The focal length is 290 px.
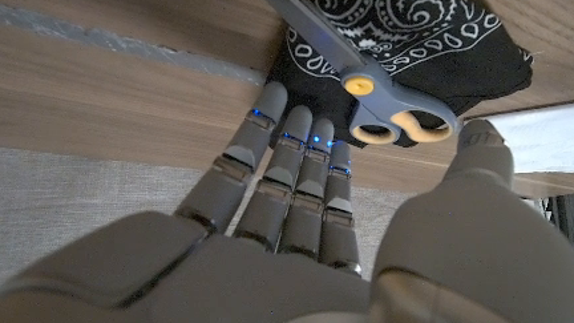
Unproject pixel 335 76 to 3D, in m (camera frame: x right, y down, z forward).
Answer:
(0.030, -0.047, 0.177)

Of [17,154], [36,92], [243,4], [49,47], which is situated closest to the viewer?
[243,4]

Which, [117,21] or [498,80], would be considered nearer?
[498,80]

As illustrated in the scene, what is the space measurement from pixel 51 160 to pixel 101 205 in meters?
0.07

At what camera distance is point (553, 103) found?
21.1 centimetres

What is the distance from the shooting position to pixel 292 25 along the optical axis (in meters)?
0.14

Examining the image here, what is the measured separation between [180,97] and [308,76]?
4.96 inches

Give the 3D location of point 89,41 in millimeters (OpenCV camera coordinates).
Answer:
(-109, -62, 199)

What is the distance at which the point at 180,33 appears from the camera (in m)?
0.18

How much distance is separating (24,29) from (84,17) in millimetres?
40

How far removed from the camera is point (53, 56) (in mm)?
217

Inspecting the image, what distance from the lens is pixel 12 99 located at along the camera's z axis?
0.28m

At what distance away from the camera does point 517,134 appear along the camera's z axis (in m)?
0.25

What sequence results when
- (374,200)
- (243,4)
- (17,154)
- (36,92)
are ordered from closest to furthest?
(243,4) → (36,92) → (17,154) → (374,200)

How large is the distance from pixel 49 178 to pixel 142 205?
97mm

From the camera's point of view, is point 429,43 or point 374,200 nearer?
point 429,43

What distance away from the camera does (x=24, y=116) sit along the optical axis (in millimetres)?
311

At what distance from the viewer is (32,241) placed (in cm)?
38.6

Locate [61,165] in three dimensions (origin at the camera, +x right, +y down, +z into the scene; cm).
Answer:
(-26.2, 0.7, 41.3)

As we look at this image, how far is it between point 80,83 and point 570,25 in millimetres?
314

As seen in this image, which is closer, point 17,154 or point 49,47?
point 49,47

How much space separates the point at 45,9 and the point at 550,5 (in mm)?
251

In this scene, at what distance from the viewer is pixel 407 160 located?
0.37 m
